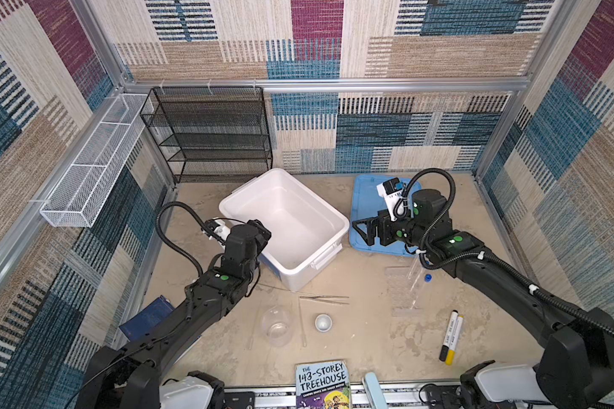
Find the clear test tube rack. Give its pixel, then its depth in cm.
(406, 298), 90.9 cm
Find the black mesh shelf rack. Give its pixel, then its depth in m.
(192, 126), 1.106 m
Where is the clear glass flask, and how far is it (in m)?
(277, 325), 0.885 m
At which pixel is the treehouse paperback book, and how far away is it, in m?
(322, 382), 0.758 m
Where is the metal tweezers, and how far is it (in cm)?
(327, 298), 91.8 cm
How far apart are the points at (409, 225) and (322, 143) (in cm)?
58.1
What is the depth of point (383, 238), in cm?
72.6
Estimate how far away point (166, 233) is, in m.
1.076
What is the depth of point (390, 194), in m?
0.728
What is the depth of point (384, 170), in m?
1.278
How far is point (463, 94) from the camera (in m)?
1.036
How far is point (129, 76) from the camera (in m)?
0.945
